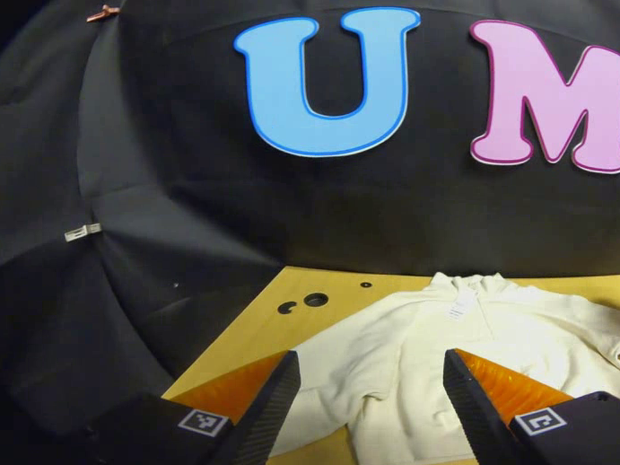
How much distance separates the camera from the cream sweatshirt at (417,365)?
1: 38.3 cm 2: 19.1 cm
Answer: 1
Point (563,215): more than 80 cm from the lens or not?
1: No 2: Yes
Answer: 1
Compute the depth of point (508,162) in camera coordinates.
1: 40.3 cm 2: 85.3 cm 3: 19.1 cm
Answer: 1
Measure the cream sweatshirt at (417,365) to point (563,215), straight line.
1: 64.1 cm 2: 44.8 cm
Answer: 2
